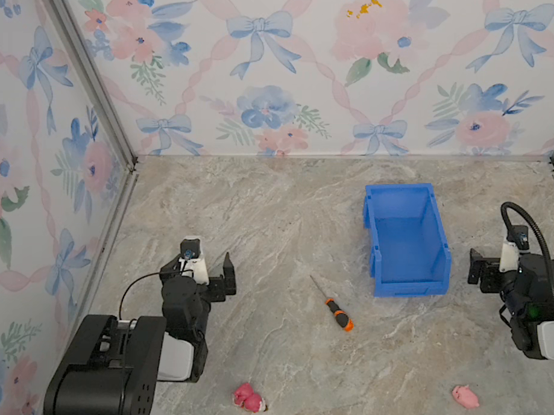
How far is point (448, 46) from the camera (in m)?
1.011
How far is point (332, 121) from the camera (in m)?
1.173
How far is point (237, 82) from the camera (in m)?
1.079
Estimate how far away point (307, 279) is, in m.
0.997
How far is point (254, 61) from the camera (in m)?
1.039
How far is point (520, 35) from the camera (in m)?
0.985
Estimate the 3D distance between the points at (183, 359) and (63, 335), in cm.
45.9
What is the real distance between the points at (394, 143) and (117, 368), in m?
0.907
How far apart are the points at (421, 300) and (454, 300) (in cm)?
7.4
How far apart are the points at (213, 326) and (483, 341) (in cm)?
55.1
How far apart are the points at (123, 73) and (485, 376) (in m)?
1.025
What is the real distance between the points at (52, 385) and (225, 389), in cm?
43.1
